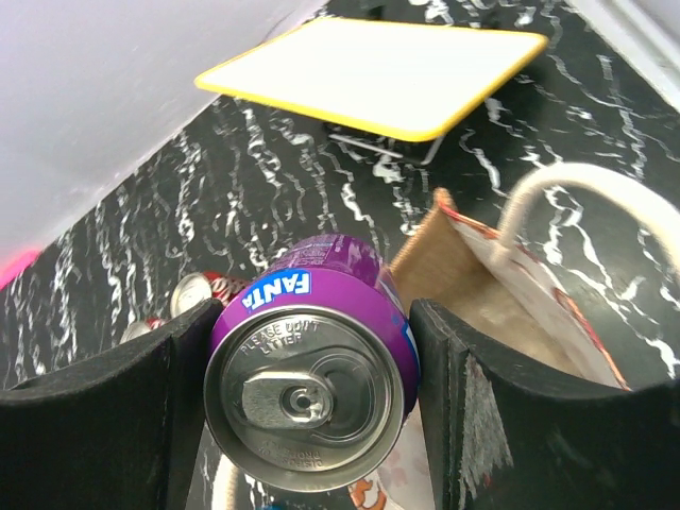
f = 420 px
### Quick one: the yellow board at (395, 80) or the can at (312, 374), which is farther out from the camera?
The yellow board sits farther back.

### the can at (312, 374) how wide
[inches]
Approximately 2.3 inches.

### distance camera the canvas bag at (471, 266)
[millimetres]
It's about 359 millimetres away.

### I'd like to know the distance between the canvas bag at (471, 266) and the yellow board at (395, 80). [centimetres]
Straight line: 17.2 centimetres.

